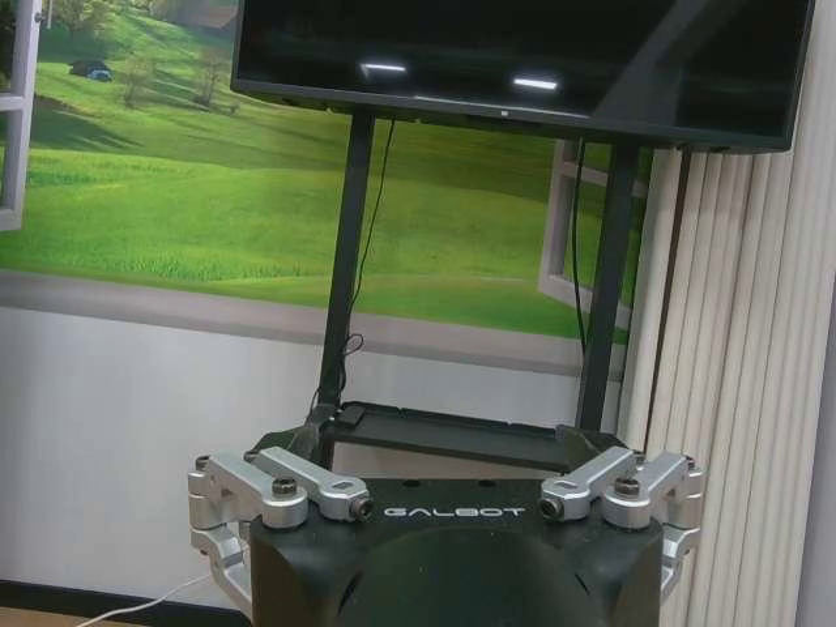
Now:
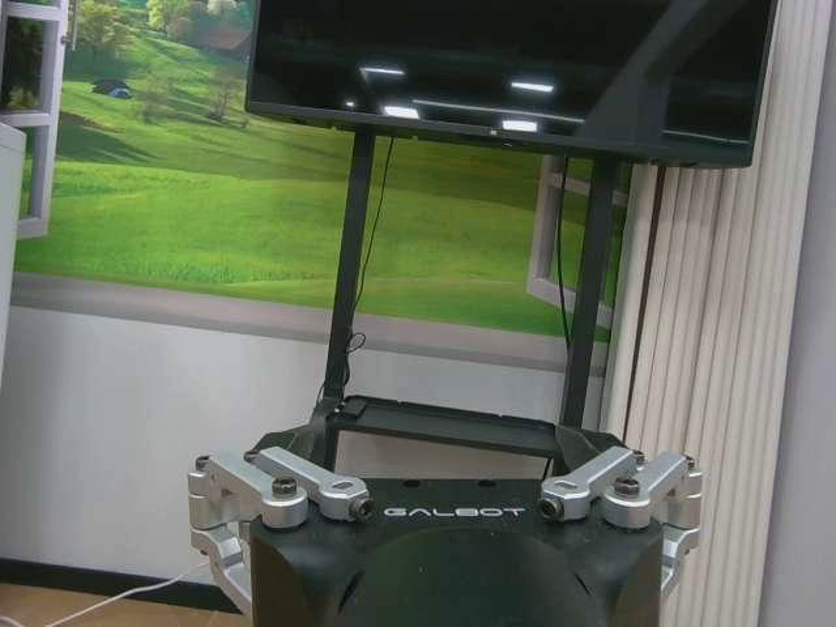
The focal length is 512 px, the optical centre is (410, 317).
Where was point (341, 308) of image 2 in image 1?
[337, 307]
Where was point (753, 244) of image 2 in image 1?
[786, 238]
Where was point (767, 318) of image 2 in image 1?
[802, 318]
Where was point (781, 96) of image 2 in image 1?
[820, 74]
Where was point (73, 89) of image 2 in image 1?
[49, 71]
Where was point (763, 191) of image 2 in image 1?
[798, 179]
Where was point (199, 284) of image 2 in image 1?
[185, 281]
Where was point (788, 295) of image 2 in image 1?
[825, 293]
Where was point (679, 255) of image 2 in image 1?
[706, 249]
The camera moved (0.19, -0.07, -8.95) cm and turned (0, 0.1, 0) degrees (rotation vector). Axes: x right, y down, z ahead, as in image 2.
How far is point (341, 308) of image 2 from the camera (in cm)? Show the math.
In image 1: (337, 307)
Lens distortion: small
Without the rotation = (337, 307) rotated by (0, -0.1, 0) degrees = (336, 307)
Disparity in x = 336 - 341 = -5 px, too small to triangulate
Depth by eye: about 110.6 cm
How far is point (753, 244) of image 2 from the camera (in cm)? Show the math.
In image 1: (786, 238)
Lens distortion: small
Without the rotation = (786, 238) rotated by (0, -0.1, 0) degrees = (785, 238)
Disparity in x = 785 - 753 = 32 px
Pixels from centre = 785 - 410 = 375 px
Depth = (focal length * move right - pixels from centre * move ahead) / disparity = (512 * 0.19 - 375 * (-8.95)) / 32 = (97.28 - (-3356.25)) / 32 = 3453.53 / 32 = 107.9 cm
